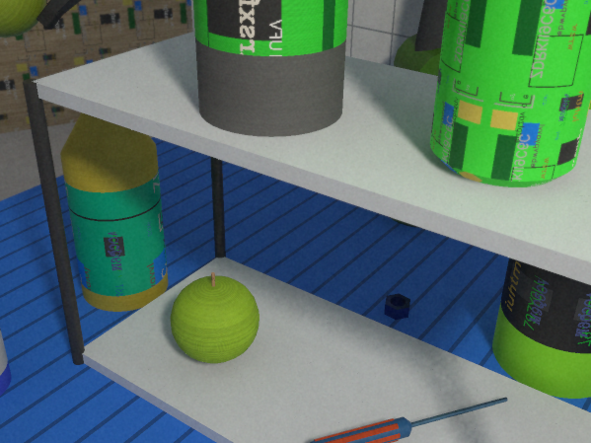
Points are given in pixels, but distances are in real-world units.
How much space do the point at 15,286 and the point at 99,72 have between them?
0.812 ft

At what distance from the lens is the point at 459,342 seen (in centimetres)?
53.2

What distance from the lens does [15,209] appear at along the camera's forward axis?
696 mm

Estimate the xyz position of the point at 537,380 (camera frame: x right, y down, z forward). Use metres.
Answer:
(0.166, 0.109, 0.485)

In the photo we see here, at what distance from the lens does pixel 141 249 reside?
539 millimetres

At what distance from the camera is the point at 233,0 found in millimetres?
311

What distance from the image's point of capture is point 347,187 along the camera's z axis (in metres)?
0.30

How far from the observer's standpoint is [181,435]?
1.476 ft

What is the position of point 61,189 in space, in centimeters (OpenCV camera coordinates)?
(-24.3, -3.3, 73.3)

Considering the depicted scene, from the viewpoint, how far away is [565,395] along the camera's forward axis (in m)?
0.48

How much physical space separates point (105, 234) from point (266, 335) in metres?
0.14

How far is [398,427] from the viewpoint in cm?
43.0

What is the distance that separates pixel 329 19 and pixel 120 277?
11.75 inches

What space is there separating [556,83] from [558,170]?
0.132 feet

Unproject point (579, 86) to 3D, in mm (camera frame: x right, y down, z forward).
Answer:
(112, -53, 275)

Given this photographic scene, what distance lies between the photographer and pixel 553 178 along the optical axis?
29.3cm
